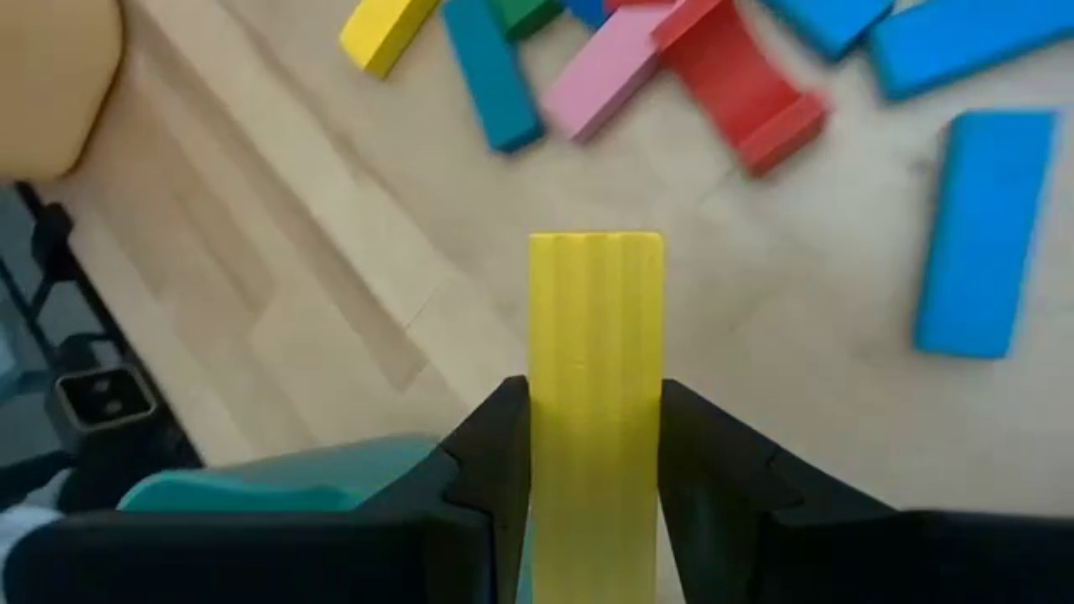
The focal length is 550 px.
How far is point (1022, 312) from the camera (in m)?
0.174
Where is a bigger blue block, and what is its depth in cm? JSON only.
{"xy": [1001, 141], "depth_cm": 16.2}
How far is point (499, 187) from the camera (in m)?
0.251
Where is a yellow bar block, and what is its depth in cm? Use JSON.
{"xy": [594, 269], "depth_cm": 9.5}
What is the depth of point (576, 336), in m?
0.096
